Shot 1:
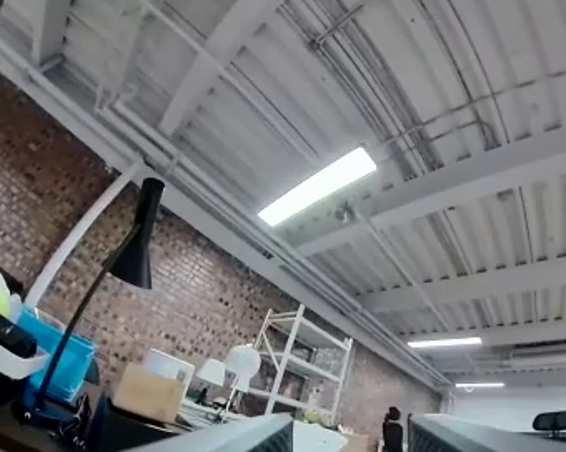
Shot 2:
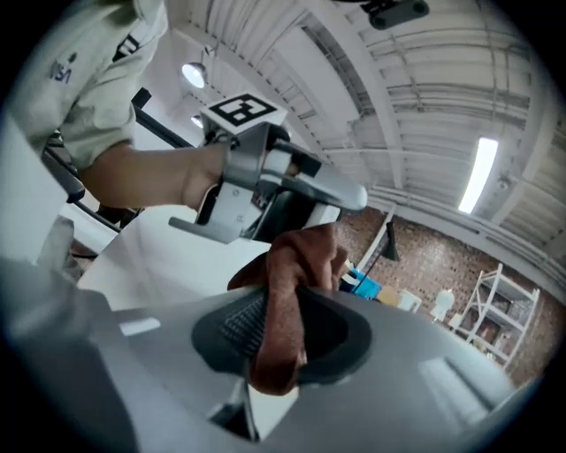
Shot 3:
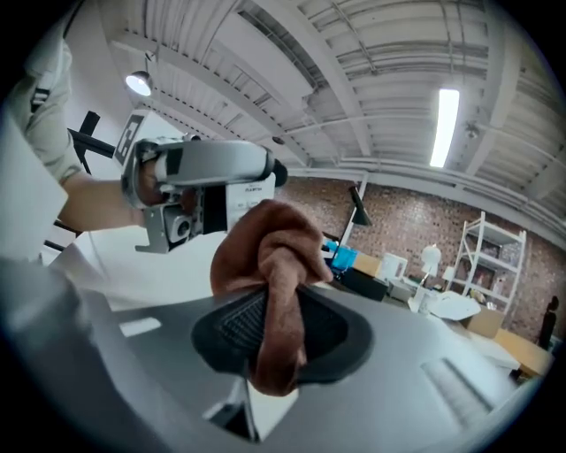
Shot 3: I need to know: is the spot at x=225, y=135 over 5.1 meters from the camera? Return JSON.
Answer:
{"value": false}
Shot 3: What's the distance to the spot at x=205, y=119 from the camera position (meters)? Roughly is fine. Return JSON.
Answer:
{"value_m": 3.1}
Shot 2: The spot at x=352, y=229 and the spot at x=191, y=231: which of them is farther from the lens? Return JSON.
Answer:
{"value": "spot at x=352, y=229"}
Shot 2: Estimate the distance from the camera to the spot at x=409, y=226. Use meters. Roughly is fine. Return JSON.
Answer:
{"value_m": 2.1}
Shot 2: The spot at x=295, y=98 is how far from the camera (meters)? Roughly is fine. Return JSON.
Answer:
{"value_m": 2.0}
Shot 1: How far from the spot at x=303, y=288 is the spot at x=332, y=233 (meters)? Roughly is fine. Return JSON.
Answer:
{"value_m": 1.2}
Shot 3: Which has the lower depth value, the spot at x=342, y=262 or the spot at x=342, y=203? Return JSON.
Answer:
{"value": "spot at x=342, y=262"}
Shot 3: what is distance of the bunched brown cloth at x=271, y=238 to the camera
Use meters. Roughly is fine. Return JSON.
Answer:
{"value_m": 0.1}
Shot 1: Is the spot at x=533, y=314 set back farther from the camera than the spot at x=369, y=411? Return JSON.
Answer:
{"value": false}
